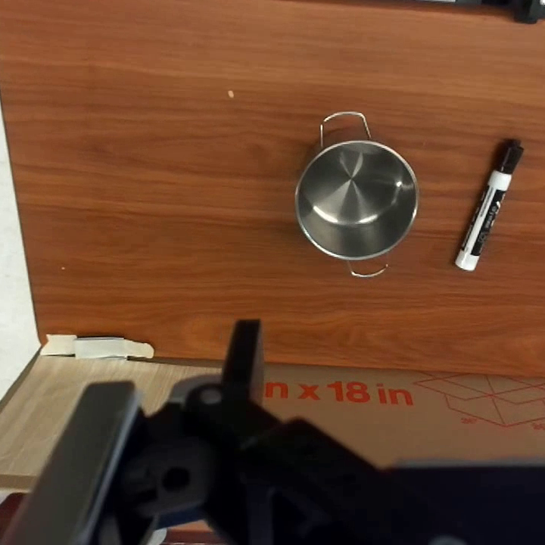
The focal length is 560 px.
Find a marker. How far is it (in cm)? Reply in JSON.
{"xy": [481, 224], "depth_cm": 50.0}
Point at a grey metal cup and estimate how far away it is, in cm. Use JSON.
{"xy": [357, 191], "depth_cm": 49.5}
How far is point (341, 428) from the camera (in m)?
0.518
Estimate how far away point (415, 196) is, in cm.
43.6
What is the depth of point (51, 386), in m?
0.532
